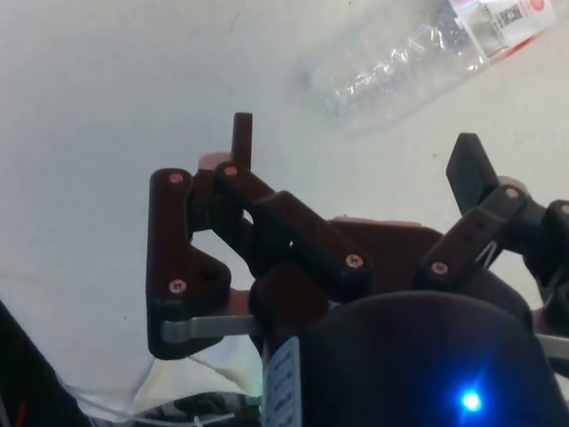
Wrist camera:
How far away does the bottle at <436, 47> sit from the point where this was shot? Depth: 37.5 cm.
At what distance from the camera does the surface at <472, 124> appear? The surface at <472, 124> sits about 48.8 cm away.
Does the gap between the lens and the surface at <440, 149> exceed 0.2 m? yes
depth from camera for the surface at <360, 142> About 49.6 cm from the camera.
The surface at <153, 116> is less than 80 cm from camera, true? yes
